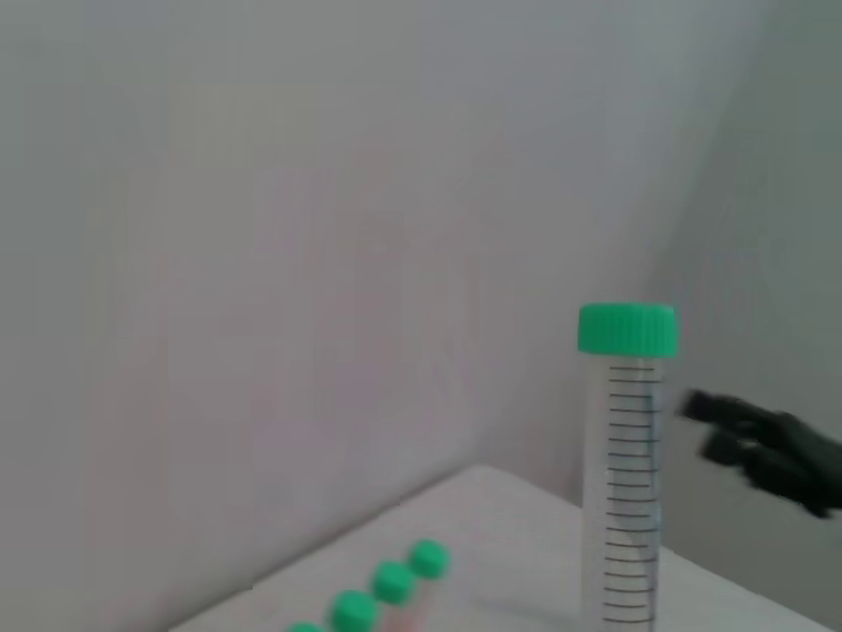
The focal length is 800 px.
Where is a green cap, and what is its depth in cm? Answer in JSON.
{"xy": [428, 556], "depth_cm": 41.3}
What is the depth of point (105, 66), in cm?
35.6
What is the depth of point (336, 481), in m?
0.614
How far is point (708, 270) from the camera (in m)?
1.188
